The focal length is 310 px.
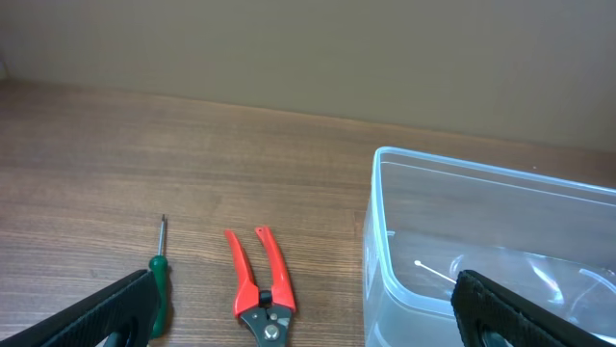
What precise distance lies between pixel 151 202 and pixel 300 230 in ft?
0.565

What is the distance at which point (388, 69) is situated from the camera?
22.52 inches

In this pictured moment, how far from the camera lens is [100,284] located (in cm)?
26.2

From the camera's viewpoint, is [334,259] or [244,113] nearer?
[334,259]

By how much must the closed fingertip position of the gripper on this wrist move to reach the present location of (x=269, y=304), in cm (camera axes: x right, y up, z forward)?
(-3.2, -7.4, 16.5)

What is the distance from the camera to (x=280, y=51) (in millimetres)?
552

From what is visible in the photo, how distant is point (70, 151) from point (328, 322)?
1.307 feet

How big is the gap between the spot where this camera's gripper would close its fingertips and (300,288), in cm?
20.3

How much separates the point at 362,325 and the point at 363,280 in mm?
47

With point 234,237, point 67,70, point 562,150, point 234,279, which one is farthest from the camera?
point 562,150

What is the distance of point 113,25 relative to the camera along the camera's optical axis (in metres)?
0.528

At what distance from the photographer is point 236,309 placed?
248 millimetres

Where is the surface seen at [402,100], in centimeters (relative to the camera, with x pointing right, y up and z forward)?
(18.3, 14.3, 60.6)

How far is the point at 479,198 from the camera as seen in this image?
1.092 ft

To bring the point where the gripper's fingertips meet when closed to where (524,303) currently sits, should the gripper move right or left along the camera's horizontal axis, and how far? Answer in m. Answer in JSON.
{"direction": "right", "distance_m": 0.050}

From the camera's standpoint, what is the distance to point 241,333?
24.4 centimetres

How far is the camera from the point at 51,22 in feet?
1.723

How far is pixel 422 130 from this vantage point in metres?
0.626

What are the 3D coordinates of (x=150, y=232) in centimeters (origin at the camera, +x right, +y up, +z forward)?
(-16.1, -5.9, 31.6)

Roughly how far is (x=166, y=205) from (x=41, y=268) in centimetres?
11.9

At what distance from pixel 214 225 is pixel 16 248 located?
172mm

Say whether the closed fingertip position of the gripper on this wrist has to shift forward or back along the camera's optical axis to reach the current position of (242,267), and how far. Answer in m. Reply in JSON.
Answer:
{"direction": "forward", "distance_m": 0.191}

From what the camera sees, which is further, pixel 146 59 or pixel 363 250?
pixel 146 59

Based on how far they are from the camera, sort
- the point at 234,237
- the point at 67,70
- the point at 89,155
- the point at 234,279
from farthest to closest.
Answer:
1. the point at 67,70
2. the point at 89,155
3. the point at 234,237
4. the point at 234,279

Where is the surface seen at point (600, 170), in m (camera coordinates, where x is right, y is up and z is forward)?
(0.551, 0.008, 0.584)

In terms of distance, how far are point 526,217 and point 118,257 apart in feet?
1.368

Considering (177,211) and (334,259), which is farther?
(177,211)
